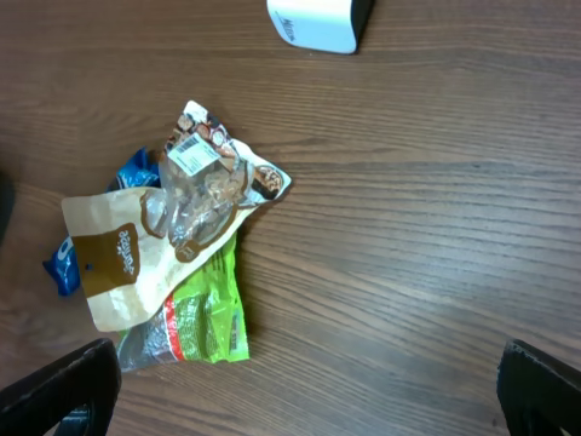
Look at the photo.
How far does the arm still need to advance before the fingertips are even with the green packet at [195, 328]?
Something like 22.2 centimeters.

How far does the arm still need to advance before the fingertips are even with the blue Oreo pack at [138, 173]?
Something like 34.1 centimeters.

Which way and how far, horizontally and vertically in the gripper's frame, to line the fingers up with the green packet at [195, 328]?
The alignment correction needed for the green packet at [195, 328] in the end effector's frame is 10.7 centimeters to the left and 18.1 centimeters down.

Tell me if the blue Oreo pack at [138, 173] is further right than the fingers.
no

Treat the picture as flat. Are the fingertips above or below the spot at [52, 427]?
In the picture, the fingertips are above the spot at [52, 427].

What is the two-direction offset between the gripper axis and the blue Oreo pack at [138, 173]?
It's 18.8 centimeters to the left and 6.6 centimeters down in the gripper's frame.

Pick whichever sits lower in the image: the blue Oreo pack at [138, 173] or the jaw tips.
In the image, the jaw tips appear lower than the blue Oreo pack at [138, 173].

